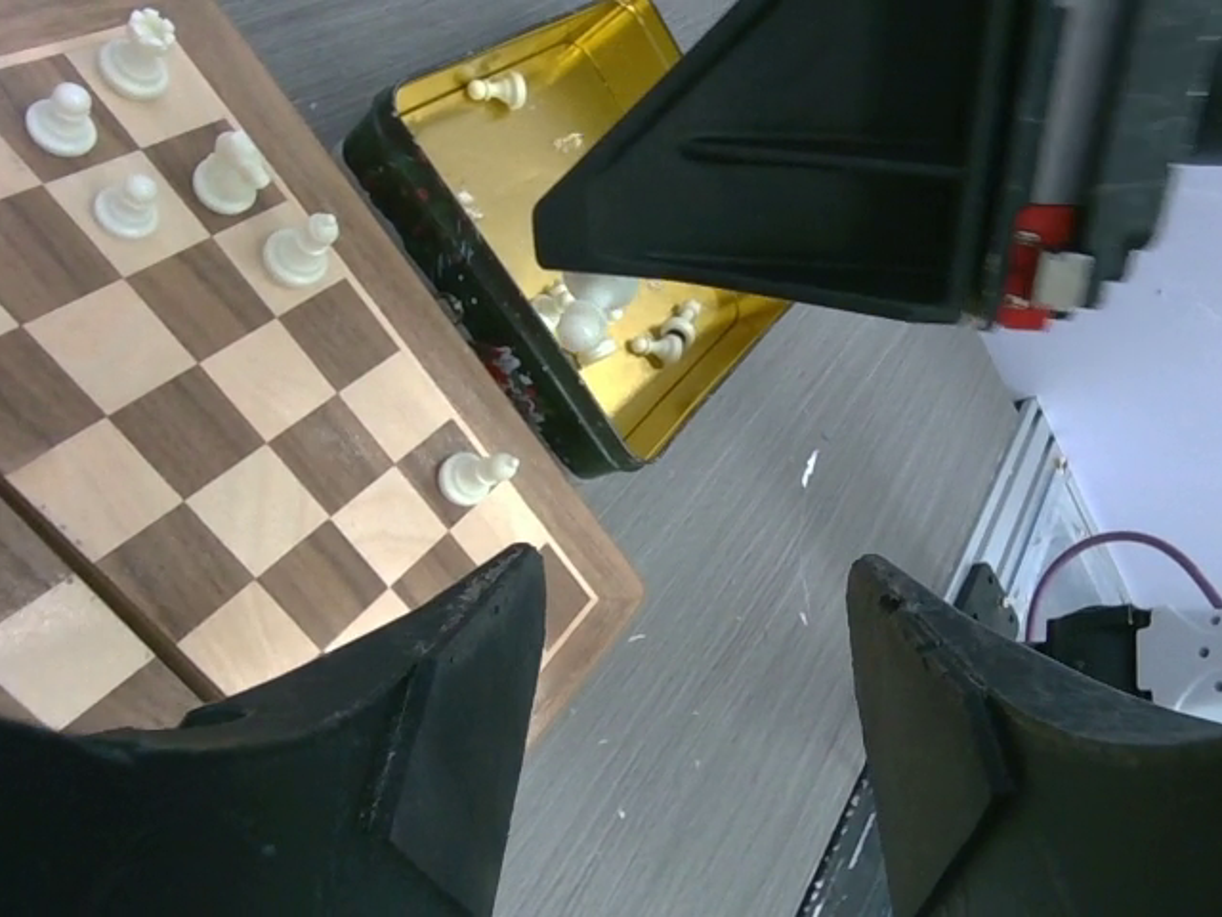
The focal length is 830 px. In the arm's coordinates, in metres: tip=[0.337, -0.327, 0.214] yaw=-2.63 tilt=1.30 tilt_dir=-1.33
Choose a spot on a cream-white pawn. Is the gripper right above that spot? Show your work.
Cream-white pawn: pixel (298, 243)
Spot straight below the gripper: (337, 638)
Gap right in the image ≈ -0.038 m
Gap up in the image ≈ 0.119 m
Image right, in the arm's axes = (cos(yaw), sin(yaw)) = (cos(-2.63), sin(-2.63)) = (-0.872, -0.490)
Image up, in the arm's axes = (-sin(yaw), cos(yaw)) = (0.490, -0.872)
Move = gap right × image right + gap up × image up = -0.038 × (-0.872, -0.490) + 0.119 × (0.490, -0.872) = (0.091, -0.085) m
Target = tip + move = (0.337, -0.327) + (0.091, -0.085) = (0.428, -0.412) m
Distance to move = √(0.091² + (-0.085)²) = 0.125 m
Lined up (within 0.02 m)? 0.125 ≥ 0.02, so no
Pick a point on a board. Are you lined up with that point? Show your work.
Board: pixel (209, 411)
Spot straight below the gripper: (337, 638)
Gap right in the image ≈ -0.049 m
Gap up in the image ≈ 0.064 m
Image right, in the arm's axes = (cos(yaw), sin(yaw)) = (cos(-2.63), sin(-2.63)) = (-0.872, -0.490)
Image up, in the arm's axes = (-sin(yaw), cos(yaw)) = (0.490, -0.872)
Move = gap right × image right + gap up × image up = -0.049 × (-0.872, -0.490) + 0.064 × (0.490, -0.872) = (0.074, -0.032) m
Target = tip + move = (0.337, -0.327) + (0.074, -0.032) = (0.411, -0.359) m
Distance to move = √(0.074² + (-0.032)²) = 0.081 m
Lined up (within 0.02 m)? 0.081 ≥ 0.02, so no
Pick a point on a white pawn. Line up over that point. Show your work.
White pawn: pixel (62, 128)
Spot straight below the gripper: (337, 638)
Gap right in the image ≈ -0.101 m
Gap up in the image ≈ 0.133 m
Image right, in the arm's axes = (cos(yaw), sin(yaw)) = (cos(-2.63), sin(-2.63)) = (-0.872, -0.490)
Image up, in the arm's axes = (-sin(yaw), cos(yaw)) = (0.490, -0.872)
Move = gap right × image right + gap up × image up = -0.101 × (-0.872, -0.490) + 0.133 × (0.490, -0.872) = (0.153, -0.066) m
Target = tip + move = (0.337, -0.327) + (0.153, -0.066) = (0.490, -0.393) m
Distance to move = √(0.153² + (-0.066)²) = 0.167 m
Already lined up (within 0.02 m)? 0.167 ≥ 0.02, so no
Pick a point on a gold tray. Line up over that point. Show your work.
Gold tray: pixel (590, 62)
Spot straight below the gripper: (337, 638)
Gap right in the image ≈ 0.089 m
Gap up in the image ≈ 0.299 m
Image right, in the arm's axes = (cos(yaw), sin(yaw)) = (cos(-2.63), sin(-2.63)) = (-0.872, -0.490)
Image up, in the arm's axes = (-sin(yaw), cos(yaw)) = (0.490, -0.872)
Move = gap right × image right + gap up × image up = 0.089 × (-0.872, -0.490) + 0.299 × (0.490, -0.872) = (0.069, -0.304) m
Target = tip + move = (0.337, -0.327) + (0.069, -0.304) = (0.406, -0.631) m
Distance to move = √(0.069² + (-0.304)²) = 0.312 m
Already lined up (within 0.02 m)? 0.312 ≥ 0.02, so no
